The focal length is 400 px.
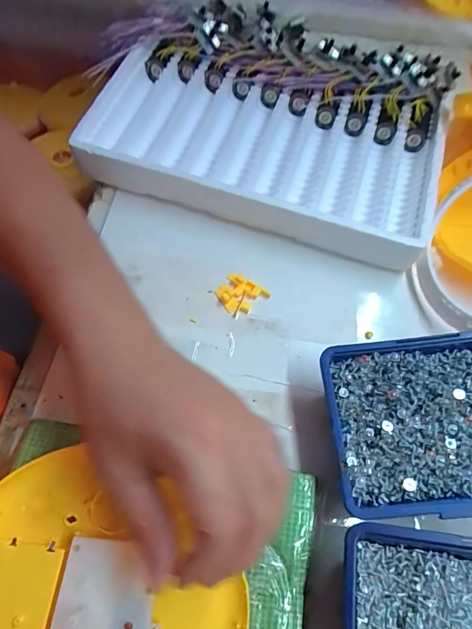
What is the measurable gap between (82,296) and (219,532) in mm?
153

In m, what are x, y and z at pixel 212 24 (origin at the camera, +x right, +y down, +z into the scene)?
(-0.027, -0.309, 0.470)

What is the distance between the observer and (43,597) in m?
0.214

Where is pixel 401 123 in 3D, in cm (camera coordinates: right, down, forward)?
(17.1, -19.5, 44.9)

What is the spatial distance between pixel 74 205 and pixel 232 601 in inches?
11.22

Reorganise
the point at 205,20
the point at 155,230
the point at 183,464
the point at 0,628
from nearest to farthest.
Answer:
the point at 183,464, the point at 0,628, the point at 155,230, the point at 205,20

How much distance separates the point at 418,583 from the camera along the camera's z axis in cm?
22.7

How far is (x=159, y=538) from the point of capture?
0.186 m

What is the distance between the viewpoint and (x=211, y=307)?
1.199 feet

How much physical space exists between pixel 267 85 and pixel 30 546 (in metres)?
0.482

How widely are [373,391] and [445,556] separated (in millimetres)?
112

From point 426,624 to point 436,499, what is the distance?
71 millimetres

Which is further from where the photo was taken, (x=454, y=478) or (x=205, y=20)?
(x=205, y=20)

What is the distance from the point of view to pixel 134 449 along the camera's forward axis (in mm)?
185

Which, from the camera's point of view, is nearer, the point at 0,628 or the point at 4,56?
the point at 0,628

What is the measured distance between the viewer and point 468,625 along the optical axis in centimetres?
22.4

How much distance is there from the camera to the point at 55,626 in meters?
0.203

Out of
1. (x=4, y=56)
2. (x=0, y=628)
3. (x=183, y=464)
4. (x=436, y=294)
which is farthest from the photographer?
(x=4, y=56)

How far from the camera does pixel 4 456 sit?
0.289 metres

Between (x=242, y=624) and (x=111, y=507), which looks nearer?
(x=242, y=624)

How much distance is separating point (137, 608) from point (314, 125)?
48.1 cm

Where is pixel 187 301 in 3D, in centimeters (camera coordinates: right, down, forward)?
(-4.4, -1.1, 36.8)

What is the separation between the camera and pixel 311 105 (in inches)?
18.29
